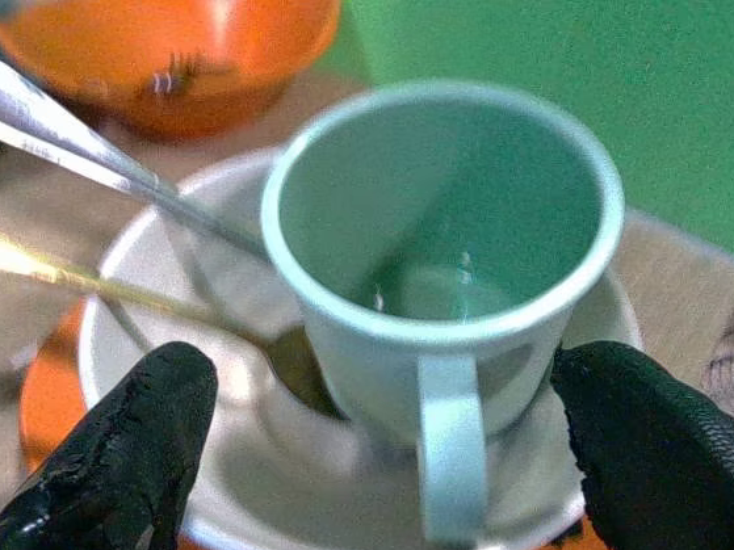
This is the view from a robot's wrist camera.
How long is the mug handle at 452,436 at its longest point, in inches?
1.5 inches
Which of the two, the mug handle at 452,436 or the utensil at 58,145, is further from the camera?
The utensil
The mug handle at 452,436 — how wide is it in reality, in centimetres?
1.3 centimetres
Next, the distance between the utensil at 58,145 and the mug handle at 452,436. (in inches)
5.3 inches
